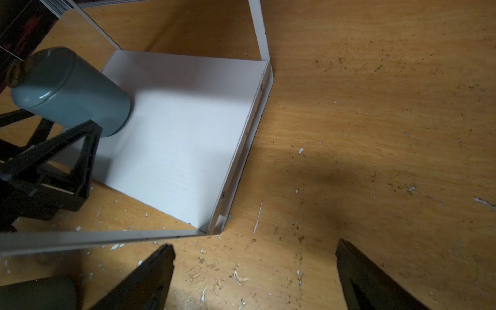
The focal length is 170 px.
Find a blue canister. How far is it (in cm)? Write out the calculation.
Position in the image: (59, 87)
Edges: (56, 122), (82, 58)
Apparent span = sqrt((82 - 56)^2 + (122 - 58)^2) = 69 px
Actual span: about 6.9 cm
Depth = focal length * actual span / apparent span = 170 * 6.9 / 69 = 17.0 cm
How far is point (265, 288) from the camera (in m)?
0.170
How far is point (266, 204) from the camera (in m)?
0.196
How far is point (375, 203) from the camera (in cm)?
17.1
